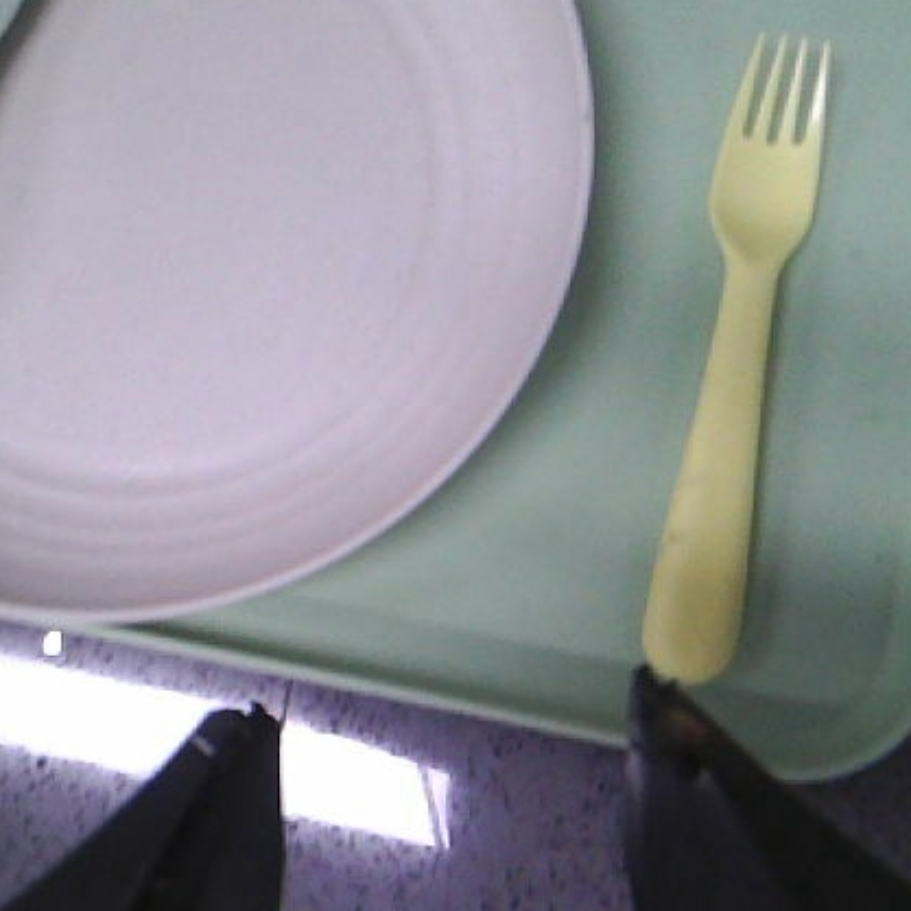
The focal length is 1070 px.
Can you tell me the distance from the gripper's fingers to the fork at (767,162) in cm? No need to be exact. Reply in plain English.
Answer: Straight-line range from the fingertips to the fork at (767,162): 20 centimetres.
Is the gap between the fingertips and the tray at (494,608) smaller than 30 centimetres?
Answer: yes
